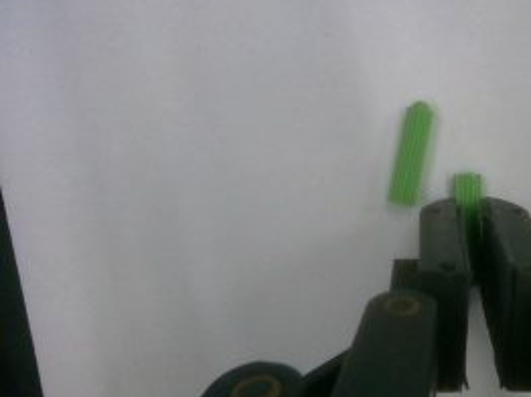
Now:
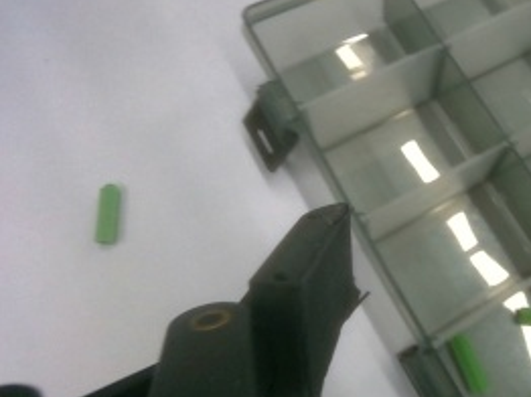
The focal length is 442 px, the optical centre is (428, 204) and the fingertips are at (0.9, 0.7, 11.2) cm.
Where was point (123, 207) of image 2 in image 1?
[431, 145]
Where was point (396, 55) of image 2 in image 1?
out of view
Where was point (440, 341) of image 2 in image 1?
out of view
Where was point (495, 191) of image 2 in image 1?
out of view
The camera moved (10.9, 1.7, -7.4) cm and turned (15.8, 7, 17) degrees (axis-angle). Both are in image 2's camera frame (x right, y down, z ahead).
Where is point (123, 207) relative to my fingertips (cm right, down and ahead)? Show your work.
In image 1: (431, 145)
Lens distortion: small
Without the rotation = (431, 145) rotated by (-15.8, -7, -17) degrees = (378, 276)
Disparity in x = 378 - 123 = 255 px
Pixels from centre = 378 - 428 = -50 px
Depth = (focal length · move right - pixels from centre · move ahead) / disparity = (442 · 10.9 - (-50) · (-7.4)) / 255 = (4817.8 - 370) / 255 = 4447.8 / 255 = 17.4 cm
Right of the camera = (x - centre x) · depth / focal length = (123 - 428) · 17.4 / 442 = -12.0 cm
Down from the camera = (y - centre y) · depth / focal length = (207 - 204) · 17.4 / 442 = 0.1 cm
From the fingertips = (right, down, depth) - fingertips = (-12.0, 0.1, 17.4) - (0.9, 0.7, 11.2) = (-12.9, -0.6, 6.2) cm
If I closed now, would that point be between the fingertips? no
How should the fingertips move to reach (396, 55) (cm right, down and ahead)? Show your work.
In image 1: out of view, so can't triangulate
Estimated depth ≈ 21.7 cm
Right of the camera = (x - centre x) · depth / focal length = (396 - 428) · 21.7 / 442 = -1.6 cm
Down from the camera = (y - centre y) · depth / focal length = (55 - 204) · 21.7 / 442 = -7.3 cm
From the fingertips = (right, down, depth) - fingertips = (-1.6, -7.3, 21.7) - (0.9, 0.7, 11.2) = (-2.5, -8.0, 10.5) cm
If I closed now, would that point be between the fingertips? no
